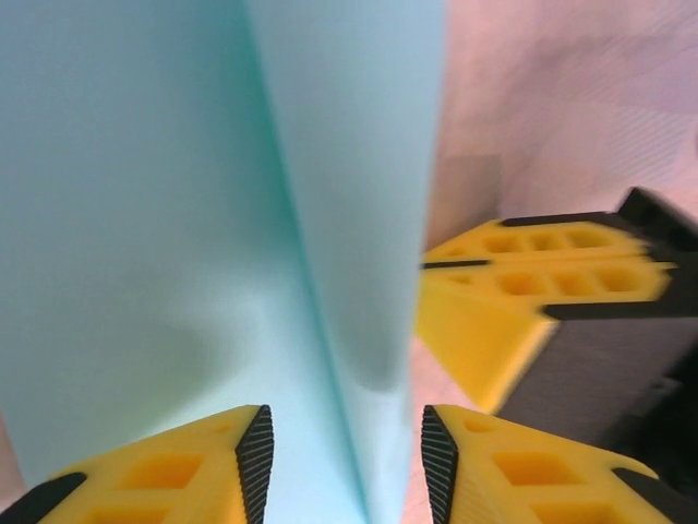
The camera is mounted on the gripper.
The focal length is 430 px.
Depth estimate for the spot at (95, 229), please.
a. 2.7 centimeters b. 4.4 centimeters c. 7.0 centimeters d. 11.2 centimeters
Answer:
c
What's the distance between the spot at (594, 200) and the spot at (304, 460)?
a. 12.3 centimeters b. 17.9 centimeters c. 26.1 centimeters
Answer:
b
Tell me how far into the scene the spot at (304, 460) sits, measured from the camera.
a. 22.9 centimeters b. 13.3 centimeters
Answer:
b
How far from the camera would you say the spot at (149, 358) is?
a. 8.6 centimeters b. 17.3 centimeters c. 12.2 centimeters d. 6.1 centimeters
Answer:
a
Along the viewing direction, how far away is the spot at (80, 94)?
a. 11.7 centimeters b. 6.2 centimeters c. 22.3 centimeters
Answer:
b
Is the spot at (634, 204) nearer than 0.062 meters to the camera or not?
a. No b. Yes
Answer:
a
